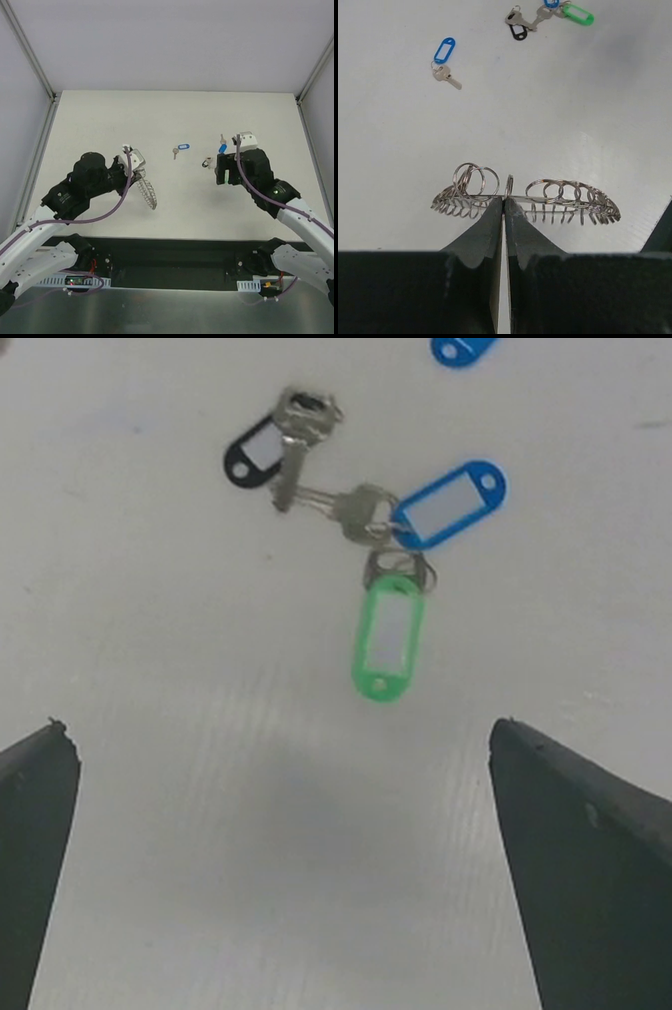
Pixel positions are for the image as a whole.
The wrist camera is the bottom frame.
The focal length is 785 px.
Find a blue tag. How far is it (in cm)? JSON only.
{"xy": [448, 505], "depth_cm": 30.7}
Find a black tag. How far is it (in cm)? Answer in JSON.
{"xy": [253, 457], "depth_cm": 31.7}
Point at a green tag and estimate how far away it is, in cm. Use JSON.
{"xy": [388, 635], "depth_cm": 30.4}
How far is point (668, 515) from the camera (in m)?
0.302
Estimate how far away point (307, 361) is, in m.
0.321
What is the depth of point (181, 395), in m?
0.324
